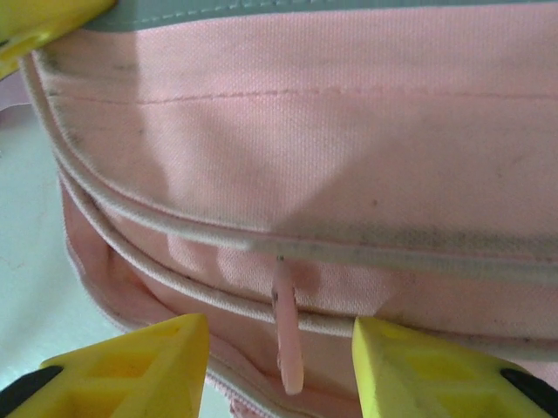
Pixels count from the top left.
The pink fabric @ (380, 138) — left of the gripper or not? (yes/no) no
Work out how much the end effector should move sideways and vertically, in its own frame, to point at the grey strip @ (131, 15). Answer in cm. left by 4 centimetres and up by 8 centimetres
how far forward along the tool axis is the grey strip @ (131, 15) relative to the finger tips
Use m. ~0.04 metres
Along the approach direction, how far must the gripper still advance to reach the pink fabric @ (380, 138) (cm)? ~1 centimetre
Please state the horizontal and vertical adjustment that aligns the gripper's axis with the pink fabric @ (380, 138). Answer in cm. right by 2 centimetres and up by 5 centimetres
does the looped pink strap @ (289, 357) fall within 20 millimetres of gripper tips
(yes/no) yes
